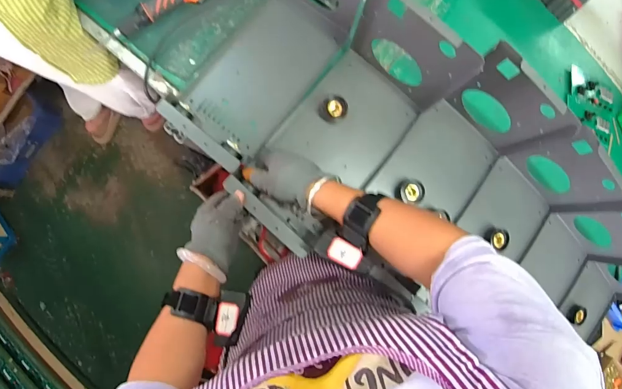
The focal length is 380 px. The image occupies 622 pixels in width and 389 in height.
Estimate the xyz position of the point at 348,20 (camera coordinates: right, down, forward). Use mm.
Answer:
(64, -253, 517)

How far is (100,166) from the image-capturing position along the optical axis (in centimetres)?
129.9

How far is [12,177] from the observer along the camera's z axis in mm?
1160

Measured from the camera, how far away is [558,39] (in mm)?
601

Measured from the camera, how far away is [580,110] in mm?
583

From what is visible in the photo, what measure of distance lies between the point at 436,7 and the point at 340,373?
0.582 metres

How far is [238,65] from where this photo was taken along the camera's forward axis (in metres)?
0.562

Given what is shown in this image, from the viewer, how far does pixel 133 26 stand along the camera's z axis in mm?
534

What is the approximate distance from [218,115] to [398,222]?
32.5 centimetres

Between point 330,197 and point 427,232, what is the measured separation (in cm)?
12.3

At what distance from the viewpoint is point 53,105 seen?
1.208m

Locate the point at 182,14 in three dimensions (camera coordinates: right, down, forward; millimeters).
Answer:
(-208, -302, 553)

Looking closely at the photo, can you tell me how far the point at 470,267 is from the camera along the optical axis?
0.319 metres

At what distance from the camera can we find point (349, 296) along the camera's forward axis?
1.679 ft

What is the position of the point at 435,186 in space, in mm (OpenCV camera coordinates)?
(198, -8, 574)

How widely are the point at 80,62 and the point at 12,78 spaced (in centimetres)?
58.0
